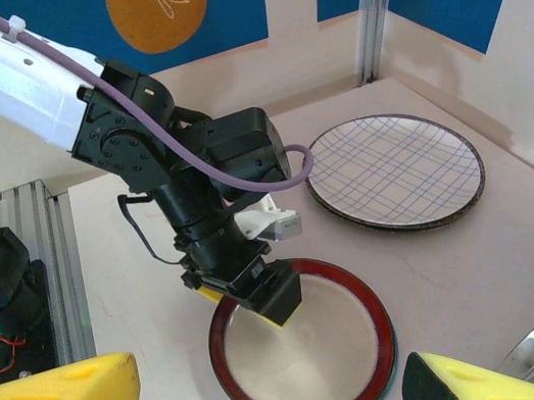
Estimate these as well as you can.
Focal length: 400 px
What distance is the red-rimmed cream plate at column 325, row 357 from the camera at (cm)? Roughly is fine.
Answer:
~46 centimetres
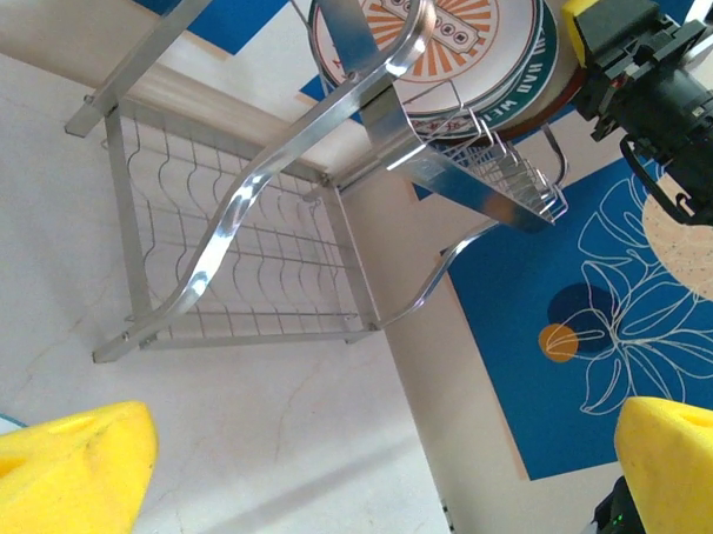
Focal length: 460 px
What distance is the sunburst plate at column 453, row 18 from the camera at (cm)? Roughly is fine.
Answer:
~36 centimetres
